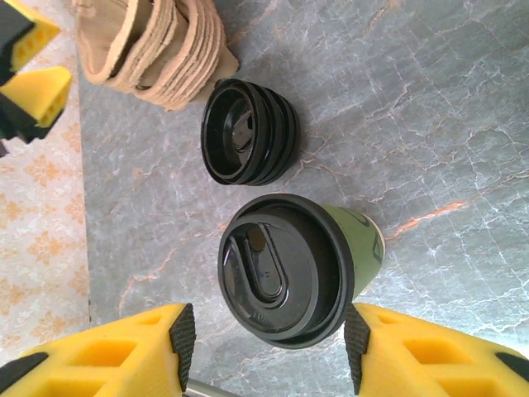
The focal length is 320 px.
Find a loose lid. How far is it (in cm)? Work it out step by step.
Pixel: (250, 132)
Endpoints: (236, 184), (262, 87)
Size in pixels = sqrt((262 - 236)^2 + (184 - 87)^2) = 100 px
True size: about 8.3 cm
Distance = focal length * true size / size in pixels = 320 * 8.3 / 100 = 26.6 cm
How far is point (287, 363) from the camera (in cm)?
31.5
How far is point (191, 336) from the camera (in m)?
0.092
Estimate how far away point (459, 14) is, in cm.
22.6
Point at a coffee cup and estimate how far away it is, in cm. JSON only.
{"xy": [284, 269], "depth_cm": 17.3}
